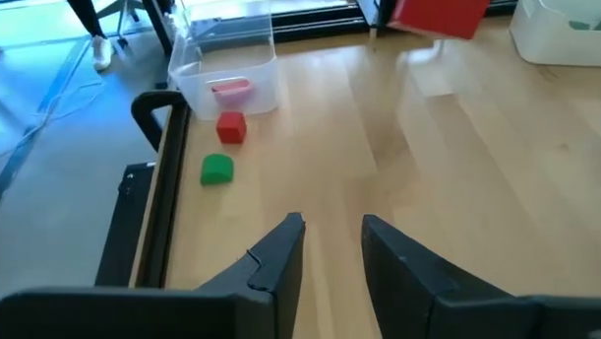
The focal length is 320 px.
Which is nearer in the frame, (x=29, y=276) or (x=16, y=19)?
(x=29, y=276)

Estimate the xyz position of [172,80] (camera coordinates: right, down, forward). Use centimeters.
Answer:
(-16.7, -11.6, 41.7)

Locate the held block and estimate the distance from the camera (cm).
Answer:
(441, 12), 12.1 cm

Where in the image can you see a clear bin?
(225,64)

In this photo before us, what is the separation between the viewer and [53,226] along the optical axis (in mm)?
1374

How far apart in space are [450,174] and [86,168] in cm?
173.6

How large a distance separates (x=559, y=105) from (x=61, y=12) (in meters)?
3.664

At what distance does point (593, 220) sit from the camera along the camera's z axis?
322 millimetres

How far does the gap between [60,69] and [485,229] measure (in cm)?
275.2

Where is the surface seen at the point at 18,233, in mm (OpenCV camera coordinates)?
(-1216, 273, 1367)

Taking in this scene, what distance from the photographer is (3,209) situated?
1460 millimetres

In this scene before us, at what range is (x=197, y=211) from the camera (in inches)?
14.40

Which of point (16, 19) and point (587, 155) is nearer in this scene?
point (587, 155)

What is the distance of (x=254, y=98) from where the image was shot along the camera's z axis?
0.443 meters

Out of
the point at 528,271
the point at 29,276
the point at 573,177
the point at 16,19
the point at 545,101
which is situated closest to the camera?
the point at 528,271

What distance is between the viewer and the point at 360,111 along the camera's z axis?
1.484 feet

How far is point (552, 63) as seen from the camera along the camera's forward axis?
1.572ft

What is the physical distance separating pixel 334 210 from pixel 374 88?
0.225 m

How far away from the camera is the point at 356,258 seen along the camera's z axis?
31.7 centimetres
